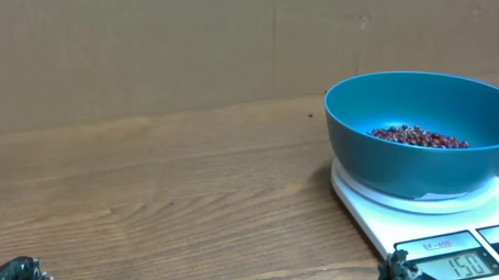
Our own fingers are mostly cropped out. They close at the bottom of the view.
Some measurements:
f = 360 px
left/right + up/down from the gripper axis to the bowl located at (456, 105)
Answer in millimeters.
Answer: Right by 250 millimetres and down by 47 millimetres
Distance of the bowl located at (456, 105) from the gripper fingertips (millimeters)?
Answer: Roughly 378 millimetres
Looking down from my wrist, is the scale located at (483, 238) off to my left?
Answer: Nope
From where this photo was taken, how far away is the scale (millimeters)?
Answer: Roughly 286 millimetres
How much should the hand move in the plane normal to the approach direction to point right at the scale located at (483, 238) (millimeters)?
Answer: Right by 218 millimetres and down by 117 millimetres
